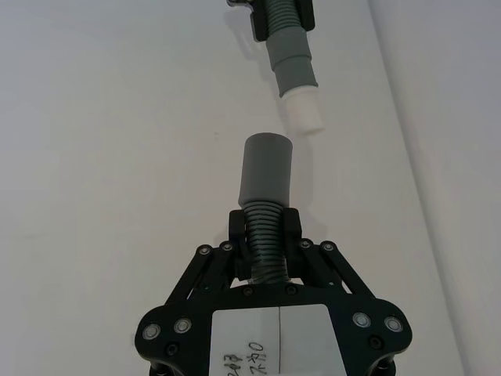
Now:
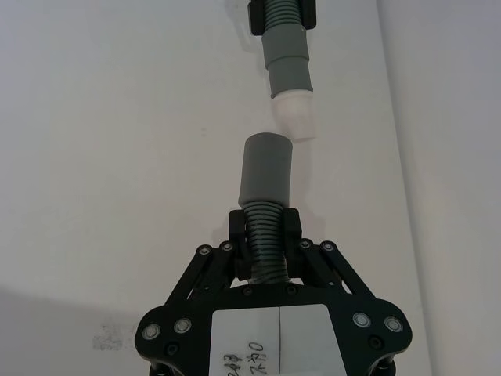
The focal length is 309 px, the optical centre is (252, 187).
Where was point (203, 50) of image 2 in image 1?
[210, 63]
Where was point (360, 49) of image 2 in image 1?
[355, 50]
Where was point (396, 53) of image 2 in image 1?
[389, 50]
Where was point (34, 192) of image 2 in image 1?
[68, 205]
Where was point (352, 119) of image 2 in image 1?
[354, 114]
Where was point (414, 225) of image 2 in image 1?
[425, 209]
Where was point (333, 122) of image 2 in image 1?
[337, 119]
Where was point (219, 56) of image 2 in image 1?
[225, 67]
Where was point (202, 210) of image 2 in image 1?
[223, 209]
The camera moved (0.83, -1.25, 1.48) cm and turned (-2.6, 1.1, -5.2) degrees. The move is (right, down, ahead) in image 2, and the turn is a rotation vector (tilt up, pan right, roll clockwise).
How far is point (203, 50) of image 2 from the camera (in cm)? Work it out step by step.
In image 1: (210, 63)
Lens distortion: small
Corrected for the turn = (210, 63) rotated by (2.6, -1.1, 5.2) degrees = (215, 42)
Shift in x = 215 − 203 = 12 px
Pixels from centre = 215 − 252 = -37 px
Depth = (focal length × move right − pixels from centre × move ahead) / shift = (309 × 0.83 − (-37) × 1.48) / 12 = (256.47 − (-54.76)) / 12 = 311.23 / 12 = 25.9 cm
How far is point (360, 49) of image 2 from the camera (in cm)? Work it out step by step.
In image 1: (355, 50)
Lens distortion: small
Corrected for the turn = (355, 50) rotated by (2.6, -1.1, 5.2) degrees = (363, 44)
Shift in y = 44 − 49 = -5 px, too small to triangulate
Depth ≈ 30.1 cm
